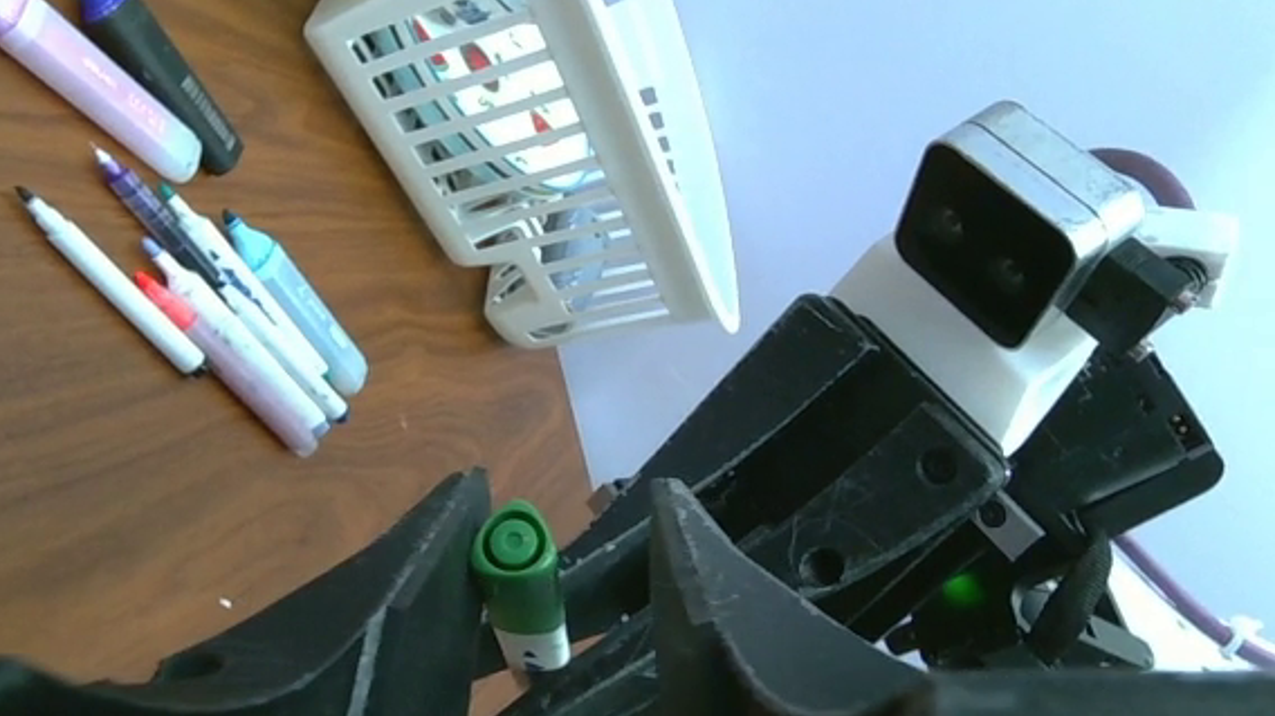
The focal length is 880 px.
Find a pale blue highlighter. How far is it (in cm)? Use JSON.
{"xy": [265, 256], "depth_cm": 37.3}
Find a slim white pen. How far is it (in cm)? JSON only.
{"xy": [66, 236], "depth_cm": 28.4}
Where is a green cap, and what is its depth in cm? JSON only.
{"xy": [515, 551], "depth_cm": 13.0}
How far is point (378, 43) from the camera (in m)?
0.453
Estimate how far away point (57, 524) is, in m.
0.263
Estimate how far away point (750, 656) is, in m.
0.076
